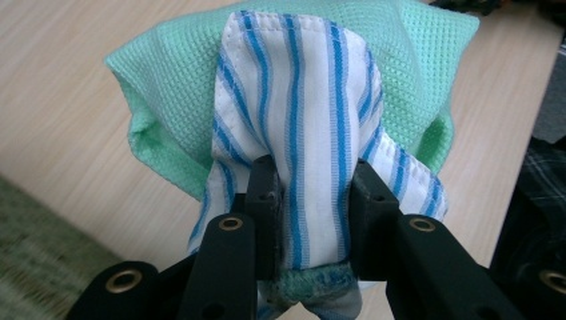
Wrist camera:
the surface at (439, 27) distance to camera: 0.119 m
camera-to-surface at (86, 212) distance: 0.264 m
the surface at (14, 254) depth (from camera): 0.248 m
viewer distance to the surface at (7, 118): 0.289 m
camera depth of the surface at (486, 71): 0.318 m
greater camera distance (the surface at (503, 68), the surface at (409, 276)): The surface at (503, 68)
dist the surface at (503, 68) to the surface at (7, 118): 0.527 m
